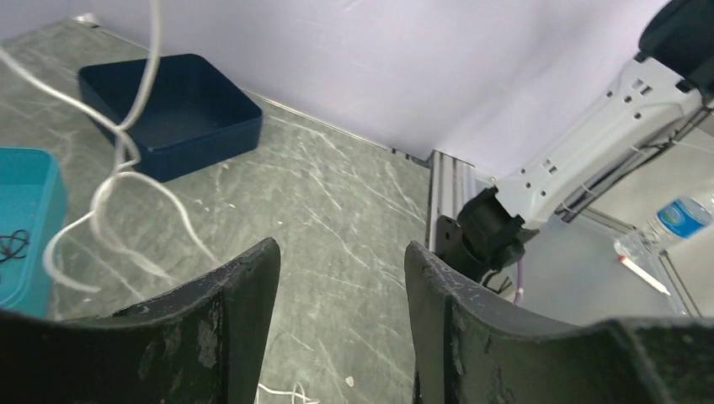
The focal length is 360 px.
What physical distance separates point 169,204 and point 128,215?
0.155 ft

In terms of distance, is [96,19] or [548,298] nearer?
[548,298]

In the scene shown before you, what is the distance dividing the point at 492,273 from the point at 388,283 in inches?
5.32

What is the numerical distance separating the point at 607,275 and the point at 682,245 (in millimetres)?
286

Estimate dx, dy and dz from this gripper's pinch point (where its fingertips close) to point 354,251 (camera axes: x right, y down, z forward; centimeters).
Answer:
(0.4, 4.7, 35.4)

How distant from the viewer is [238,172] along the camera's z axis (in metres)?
0.53

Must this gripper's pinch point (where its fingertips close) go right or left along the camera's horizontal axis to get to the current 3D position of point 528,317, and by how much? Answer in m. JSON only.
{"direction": "right", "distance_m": 0.041}

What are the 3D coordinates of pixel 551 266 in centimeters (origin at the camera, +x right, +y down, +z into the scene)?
(33.8, 10.8, 62.7)

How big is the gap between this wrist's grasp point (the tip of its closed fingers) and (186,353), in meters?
0.09

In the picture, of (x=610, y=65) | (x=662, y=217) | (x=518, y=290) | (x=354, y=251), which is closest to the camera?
(x=354, y=251)

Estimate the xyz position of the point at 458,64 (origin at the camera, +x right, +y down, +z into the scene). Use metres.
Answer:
(0.177, -0.242, 0.626)

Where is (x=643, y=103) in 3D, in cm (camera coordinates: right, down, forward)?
(26.5, -9.3, 33.1)

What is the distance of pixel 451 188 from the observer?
681mm

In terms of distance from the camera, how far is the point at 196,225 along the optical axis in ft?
1.46

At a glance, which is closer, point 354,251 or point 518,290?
point 354,251

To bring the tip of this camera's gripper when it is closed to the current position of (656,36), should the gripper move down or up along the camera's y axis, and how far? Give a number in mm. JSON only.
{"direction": "up", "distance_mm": 170}

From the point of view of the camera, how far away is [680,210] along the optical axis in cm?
63.1

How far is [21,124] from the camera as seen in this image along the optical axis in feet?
1.50

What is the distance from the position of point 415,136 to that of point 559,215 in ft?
1.11

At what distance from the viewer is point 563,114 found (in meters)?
0.65

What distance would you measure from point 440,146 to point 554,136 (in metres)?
0.21

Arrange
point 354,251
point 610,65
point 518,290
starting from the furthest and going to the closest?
1. point 610,65
2. point 518,290
3. point 354,251

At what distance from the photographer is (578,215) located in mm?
773

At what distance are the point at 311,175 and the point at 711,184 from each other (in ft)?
2.96

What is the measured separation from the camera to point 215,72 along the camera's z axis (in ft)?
1.89

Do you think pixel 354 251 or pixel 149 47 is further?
pixel 149 47

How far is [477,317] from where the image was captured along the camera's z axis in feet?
0.23
